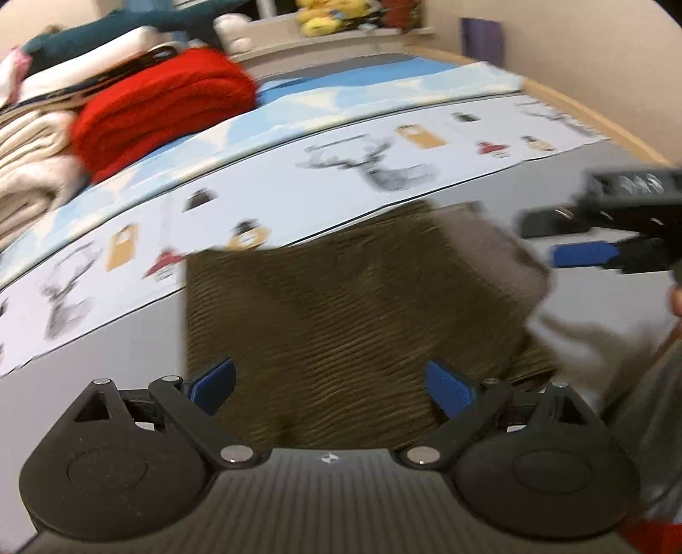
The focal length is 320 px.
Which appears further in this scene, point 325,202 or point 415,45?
point 415,45

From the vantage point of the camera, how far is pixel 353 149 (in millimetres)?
566

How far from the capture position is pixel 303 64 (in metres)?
1.169

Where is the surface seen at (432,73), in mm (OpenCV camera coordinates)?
(346, -772, 924)

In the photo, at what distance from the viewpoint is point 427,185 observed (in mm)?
462

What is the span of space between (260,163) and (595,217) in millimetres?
578

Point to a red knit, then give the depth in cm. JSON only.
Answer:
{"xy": [161, 105], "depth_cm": 66.3}

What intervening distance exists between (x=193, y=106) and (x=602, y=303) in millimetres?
985

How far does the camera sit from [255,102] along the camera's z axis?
804 millimetres

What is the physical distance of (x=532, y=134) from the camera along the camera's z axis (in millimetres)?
557

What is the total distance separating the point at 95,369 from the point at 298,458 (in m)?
0.413

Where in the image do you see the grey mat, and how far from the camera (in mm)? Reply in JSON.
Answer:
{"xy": [105, 353], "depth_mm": 337}

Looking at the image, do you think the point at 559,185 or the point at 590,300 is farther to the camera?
the point at 559,185

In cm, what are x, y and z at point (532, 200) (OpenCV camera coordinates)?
(29.9, -13.2, 40.8)

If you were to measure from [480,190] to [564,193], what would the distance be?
0.161 meters

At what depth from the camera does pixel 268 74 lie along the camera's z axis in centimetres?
114.7

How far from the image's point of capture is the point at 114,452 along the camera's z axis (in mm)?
51

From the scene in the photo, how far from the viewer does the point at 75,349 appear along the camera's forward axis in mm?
347

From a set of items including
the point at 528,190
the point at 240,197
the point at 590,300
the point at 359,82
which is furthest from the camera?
the point at 359,82

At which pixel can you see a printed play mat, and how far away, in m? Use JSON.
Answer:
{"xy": [298, 170], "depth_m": 0.543}

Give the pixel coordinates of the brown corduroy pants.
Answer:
(341, 307)
